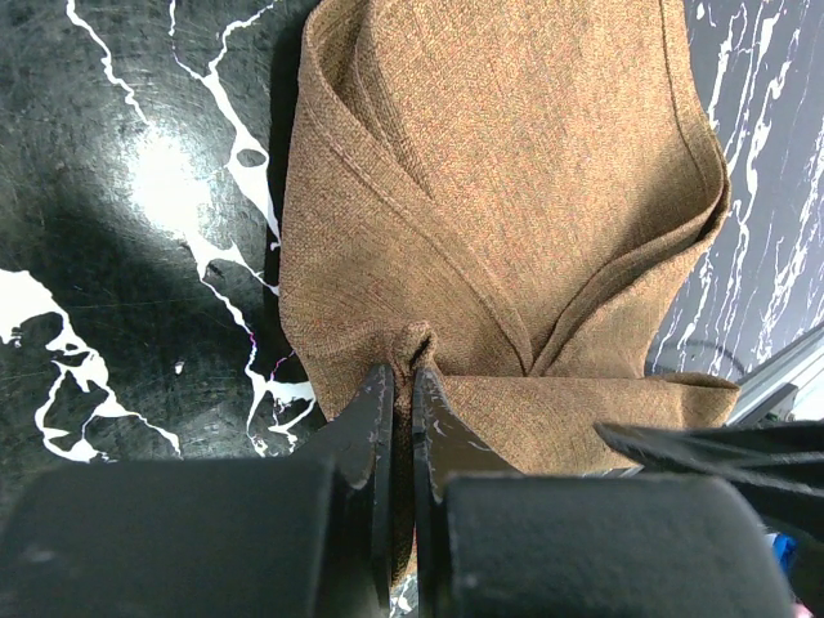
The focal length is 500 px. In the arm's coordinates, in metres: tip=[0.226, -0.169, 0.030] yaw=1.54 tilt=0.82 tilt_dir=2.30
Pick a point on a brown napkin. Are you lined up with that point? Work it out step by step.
Brown napkin: pixel (507, 187)
Going straight down, the gripper lands at: (364, 352)
Error right in the picture ≈ 0.061 m
Error up in the picture ≈ 0.051 m
Picture right, in the arm's axes = (cos(yaw), sin(yaw)) = (cos(1.54), sin(1.54)) = (0.031, 1.000)
Picture up, in the arm's axes = (-sin(yaw), cos(yaw)) = (-1.000, 0.031)
Move = error right * picture right + error up * picture up = 0.061 * (0.031, 1.000) + 0.051 * (-1.000, 0.031) = (-0.049, 0.063) m
New position = tip + move = (0.226, -0.169) + (-0.049, 0.063) = (0.177, -0.106) m
Length of the move = sqrt((-0.049)^2 + 0.063^2) = 0.080 m
Lined up (within 0.02 m)? 0.080 >= 0.02, so no
